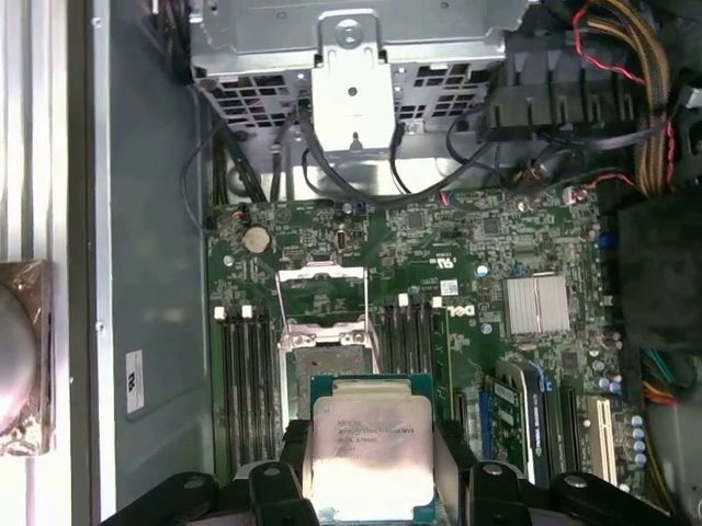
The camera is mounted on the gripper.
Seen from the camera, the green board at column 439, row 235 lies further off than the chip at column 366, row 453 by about 19 cm.
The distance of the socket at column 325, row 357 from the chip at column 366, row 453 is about 18 cm.
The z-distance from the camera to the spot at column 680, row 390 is 28 cm.
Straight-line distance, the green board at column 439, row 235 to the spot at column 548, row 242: 8 cm.
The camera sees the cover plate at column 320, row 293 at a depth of 33 cm.
